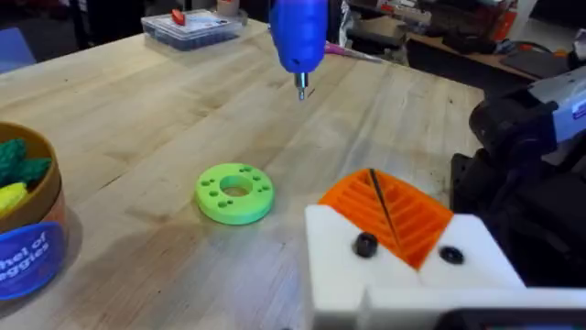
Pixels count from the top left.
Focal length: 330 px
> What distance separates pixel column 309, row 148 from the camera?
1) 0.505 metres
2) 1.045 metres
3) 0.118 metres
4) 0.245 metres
1)
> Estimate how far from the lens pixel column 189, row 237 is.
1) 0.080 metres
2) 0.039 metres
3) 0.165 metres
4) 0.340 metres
4)
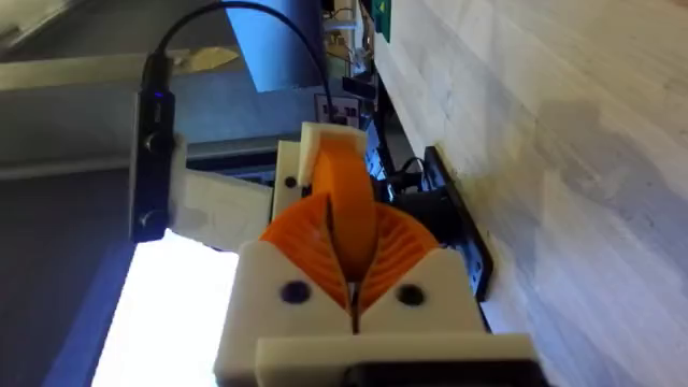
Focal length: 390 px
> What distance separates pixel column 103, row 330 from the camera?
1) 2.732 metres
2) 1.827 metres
1)
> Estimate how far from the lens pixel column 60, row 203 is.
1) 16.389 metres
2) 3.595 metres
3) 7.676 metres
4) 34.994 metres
2)
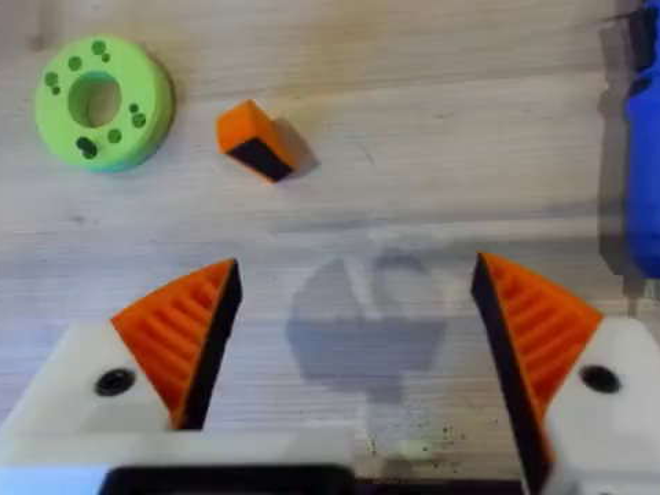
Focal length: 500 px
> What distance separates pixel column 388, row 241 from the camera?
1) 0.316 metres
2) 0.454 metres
1)
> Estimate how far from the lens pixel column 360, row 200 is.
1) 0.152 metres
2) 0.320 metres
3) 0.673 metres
2)
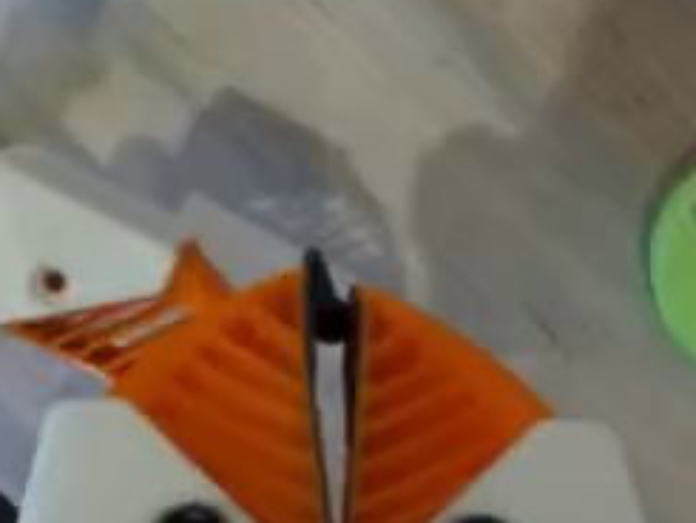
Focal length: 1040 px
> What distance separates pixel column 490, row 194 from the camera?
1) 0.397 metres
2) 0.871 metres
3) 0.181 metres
1)
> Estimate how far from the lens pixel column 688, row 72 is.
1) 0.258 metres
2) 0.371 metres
2)
